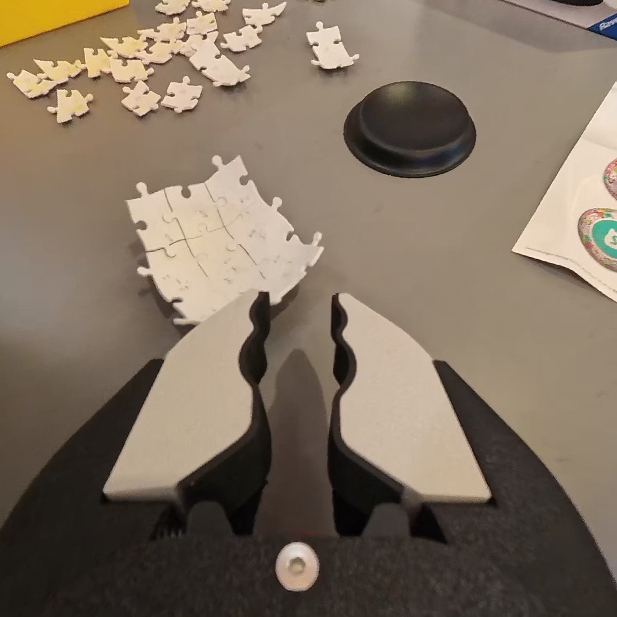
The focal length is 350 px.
<question>what's the real distance the black round stand seen at x=410, y=130 to the printed instruction sheet seen at x=588, y=222
In centimeters, please.</question>
<answer>12.2 centimetres</answer>
<question>What distance separates the plain grey desk seen at x=515, y=315 from the camera in centimeters?</question>
<answer>19.0 centimetres</answer>
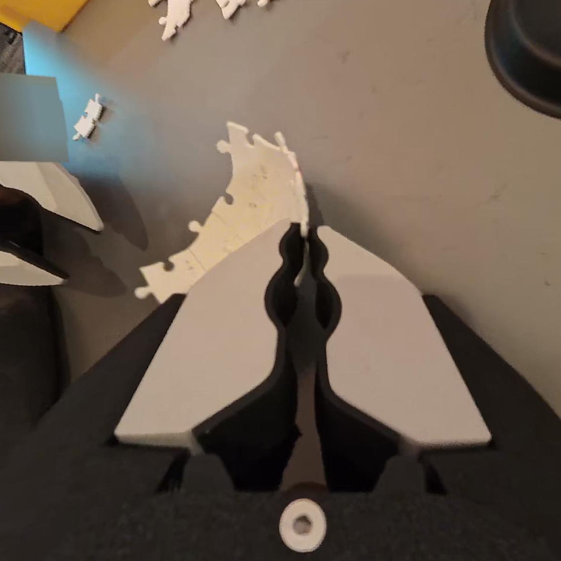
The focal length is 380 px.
<question>what's the real distance the surface at x=472, y=472 to the panel seen at x=247, y=214
In centimeters, please.</question>
<answer>13.6 centimetres</answer>
<question>What distance separates the panel seen at x=247, y=214 from the camera in centimeters?</question>
<answer>17.2 centimetres</answer>
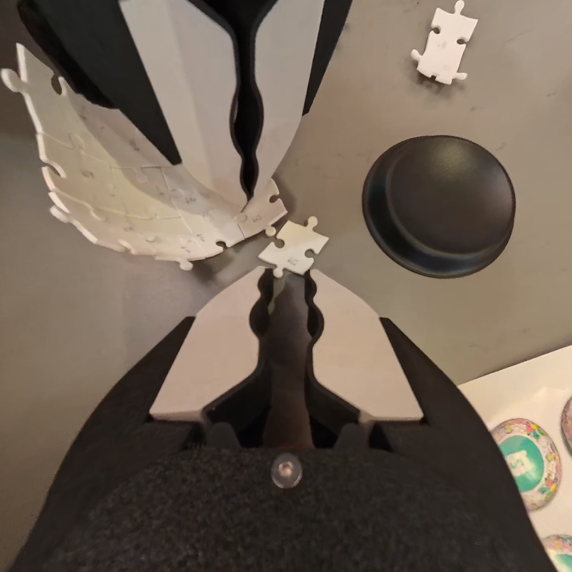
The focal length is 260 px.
<question>what's the real distance the white sheet seen at x=499, y=377 to the surface at x=17, y=246
In centimeters, please.</question>
<answer>27.6 centimetres</answer>
<question>What distance separates the white sheet seen at x=499, y=377 from the camera in centimeters?</question>
<answer>13.6 centimetres</answer>
